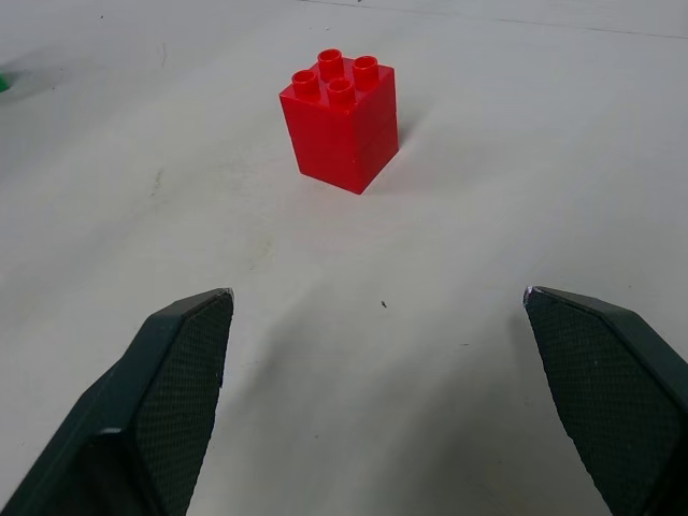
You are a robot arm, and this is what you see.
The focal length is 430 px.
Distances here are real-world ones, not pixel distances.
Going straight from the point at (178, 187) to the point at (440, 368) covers 140 millimetres.
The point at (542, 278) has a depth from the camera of 130 millimetres.
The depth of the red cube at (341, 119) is 148 millimetres.
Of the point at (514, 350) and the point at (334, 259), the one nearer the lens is the point at (514, 350).
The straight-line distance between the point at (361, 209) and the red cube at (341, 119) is 35 millimetres.
